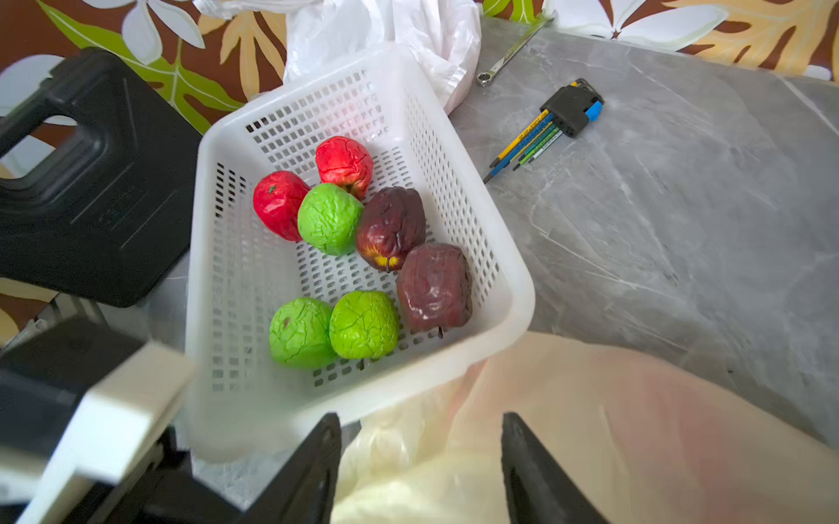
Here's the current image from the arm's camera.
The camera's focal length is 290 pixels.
Question: Locate the red apple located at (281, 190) in 3D relative to the camera. Output x, y, z in cm, where the axes are x forward, y left, z up.
Answer: (32.7, 15.1, 7.4)

